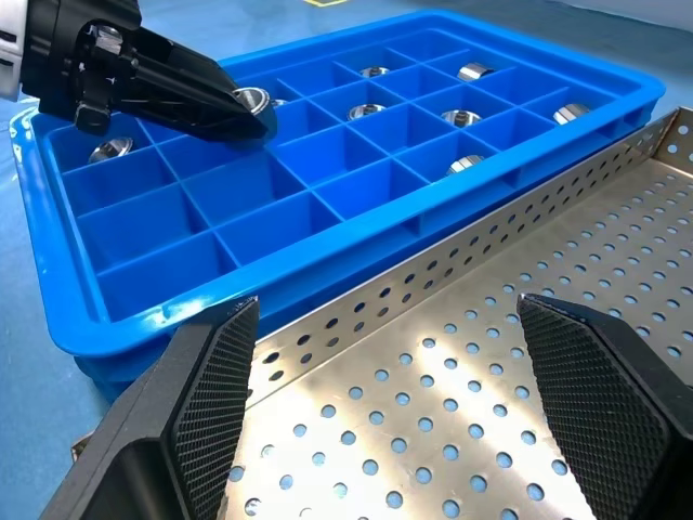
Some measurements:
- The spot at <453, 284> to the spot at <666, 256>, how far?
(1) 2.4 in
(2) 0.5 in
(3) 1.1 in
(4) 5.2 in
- 4
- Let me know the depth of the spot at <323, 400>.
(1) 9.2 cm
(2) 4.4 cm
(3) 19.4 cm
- 3
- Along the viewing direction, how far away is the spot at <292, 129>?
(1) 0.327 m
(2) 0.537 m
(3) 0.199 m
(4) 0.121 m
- 1
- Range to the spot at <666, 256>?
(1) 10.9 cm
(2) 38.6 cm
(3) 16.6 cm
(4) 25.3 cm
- 4
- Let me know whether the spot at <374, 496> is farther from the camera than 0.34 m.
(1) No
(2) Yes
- 1
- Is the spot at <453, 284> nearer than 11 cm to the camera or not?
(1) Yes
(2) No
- 2
